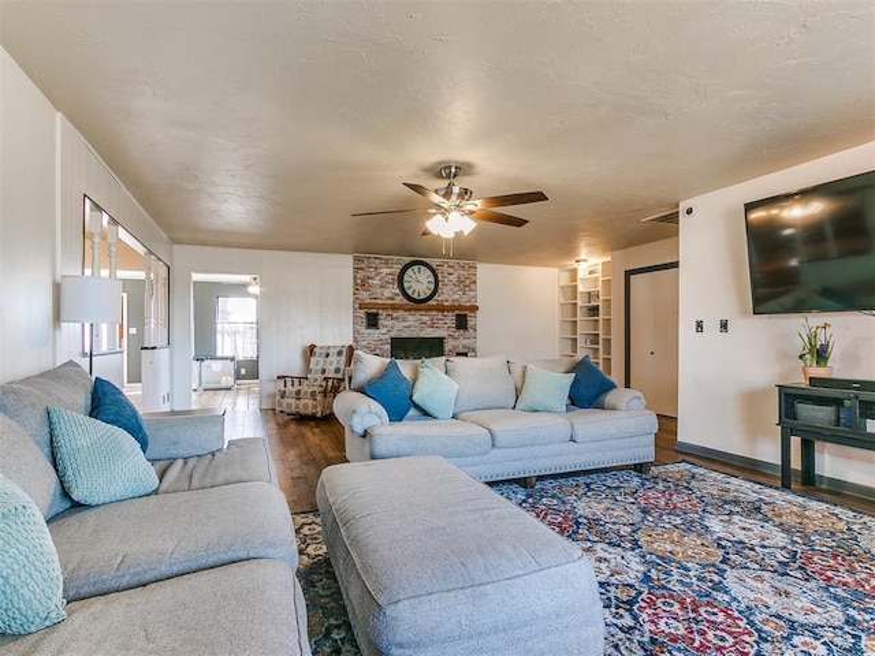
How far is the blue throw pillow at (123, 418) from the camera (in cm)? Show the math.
Endpoints: (96, 377), (145, 454)
True size ≈ 41.9 cm
Size in pixels = √((145 − 96)² + (454 − 377)²) = 91 px
Focal length ≈ 450 px
Distance from the camera = focal length × true size ÷ size in pixels = 450 × 41.9 ÷ 91 = 207.2 cm
